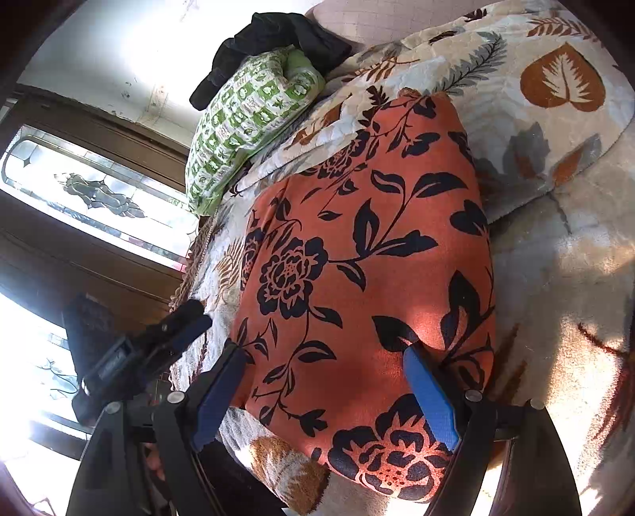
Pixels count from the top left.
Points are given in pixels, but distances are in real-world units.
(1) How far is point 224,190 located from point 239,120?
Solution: 24.3 centimeters.
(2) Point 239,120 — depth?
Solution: 41.1 centimeters.
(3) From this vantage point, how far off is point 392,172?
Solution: 14.7 centimeters.
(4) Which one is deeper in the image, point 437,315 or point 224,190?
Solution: Point 224,190.
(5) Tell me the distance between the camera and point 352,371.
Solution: 12.9 centimeters.
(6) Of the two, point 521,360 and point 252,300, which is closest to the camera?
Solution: Point 521,360.
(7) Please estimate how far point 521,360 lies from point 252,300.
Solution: 21.6 centimeters.
